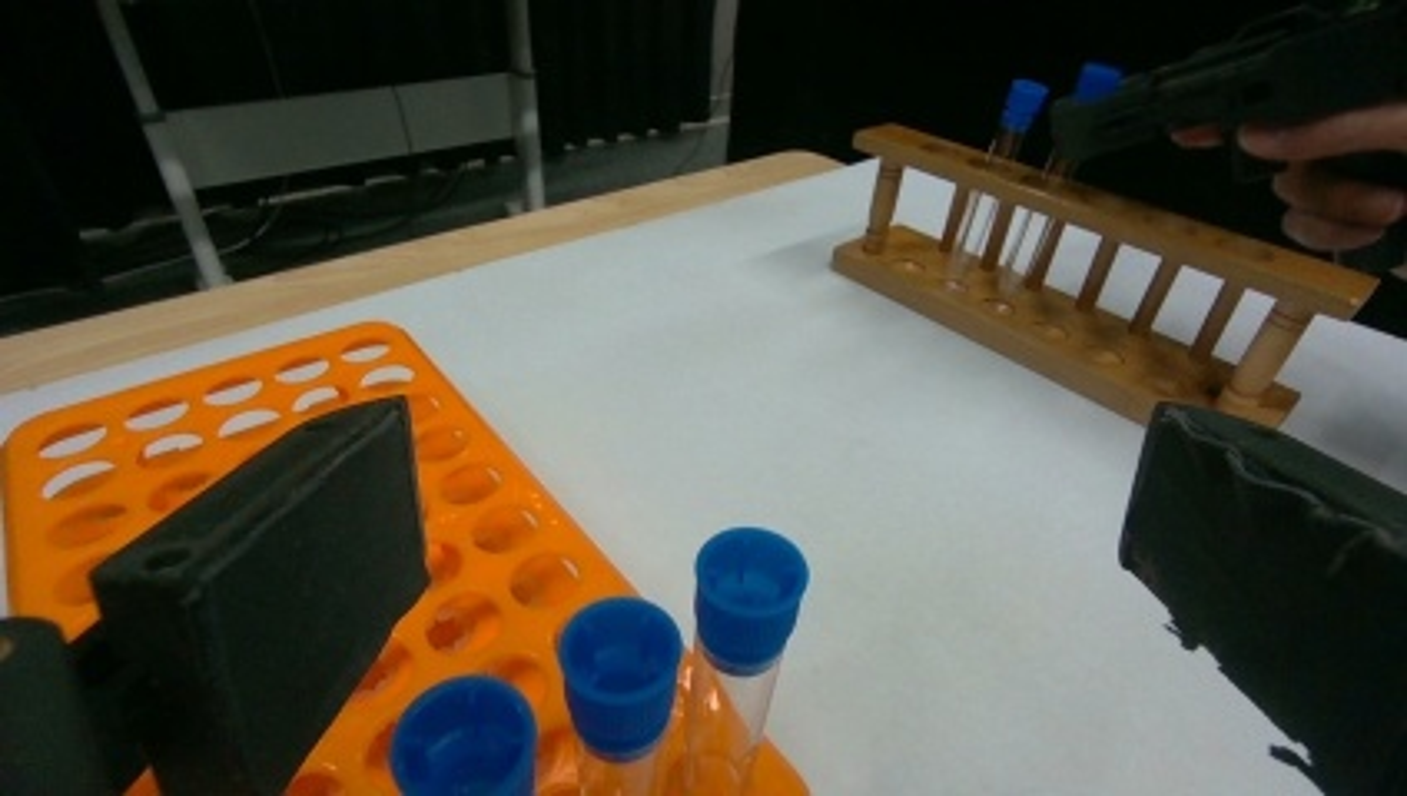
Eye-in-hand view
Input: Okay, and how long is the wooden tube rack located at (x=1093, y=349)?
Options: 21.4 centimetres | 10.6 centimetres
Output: 21.4 centimetres
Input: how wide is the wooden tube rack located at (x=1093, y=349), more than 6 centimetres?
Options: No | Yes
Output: Yes
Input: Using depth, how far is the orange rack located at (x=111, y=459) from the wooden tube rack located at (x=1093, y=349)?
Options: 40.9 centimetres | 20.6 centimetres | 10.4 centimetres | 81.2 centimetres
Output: 40.9 centimetres
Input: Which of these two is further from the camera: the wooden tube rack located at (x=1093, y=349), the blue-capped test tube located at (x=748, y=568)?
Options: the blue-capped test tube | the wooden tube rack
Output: the wooden tube rack
